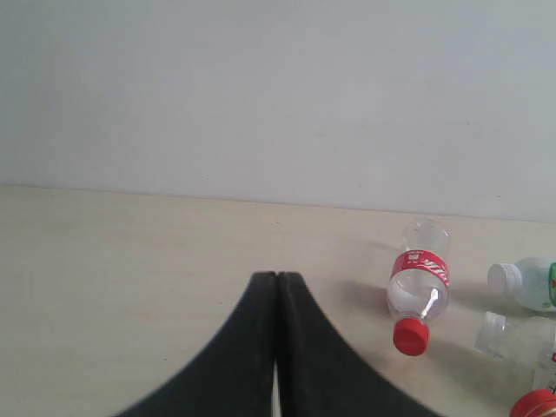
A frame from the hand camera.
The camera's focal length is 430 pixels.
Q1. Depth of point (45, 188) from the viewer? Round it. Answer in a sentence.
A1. Point (45, 188) sits 68 centimeters from the camera.

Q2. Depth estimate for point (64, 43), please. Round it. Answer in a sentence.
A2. Point (64, 43) lies at roughly 59 centimeters from the camera.

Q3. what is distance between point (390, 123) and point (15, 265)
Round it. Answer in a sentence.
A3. Going straight from point (390, 123) to point (15, 265) covers 54 centimeters.

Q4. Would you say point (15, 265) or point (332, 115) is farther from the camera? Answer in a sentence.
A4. Depth comparison of point (15, 265) and point (332, 115): the farther is point (332, 115).

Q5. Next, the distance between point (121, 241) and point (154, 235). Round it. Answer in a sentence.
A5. From point (121, 241) to point (154, 235) it is 4 centimeters.

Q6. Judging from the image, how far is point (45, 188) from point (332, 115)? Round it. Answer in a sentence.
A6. As the crow flies, point (45, 188) to point (332, 115) is 46 centimeters.

